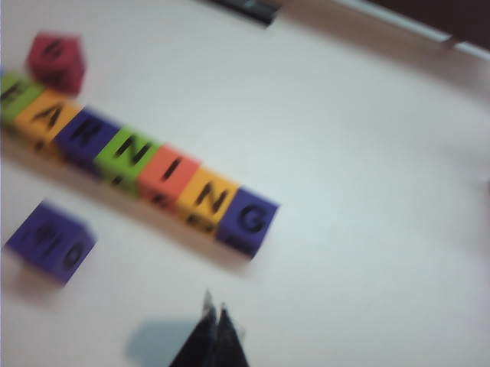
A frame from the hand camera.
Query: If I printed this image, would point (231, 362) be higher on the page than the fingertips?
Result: no
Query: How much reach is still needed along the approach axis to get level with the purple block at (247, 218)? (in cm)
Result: approximately 23.6 centimetres
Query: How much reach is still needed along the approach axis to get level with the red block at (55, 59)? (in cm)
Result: approximately 37.6 centimetres
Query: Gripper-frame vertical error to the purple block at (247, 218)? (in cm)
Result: down by 14.7 centimetres
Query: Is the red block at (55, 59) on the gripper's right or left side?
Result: left
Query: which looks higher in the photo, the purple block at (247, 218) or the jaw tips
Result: the purple block at (247, 218)
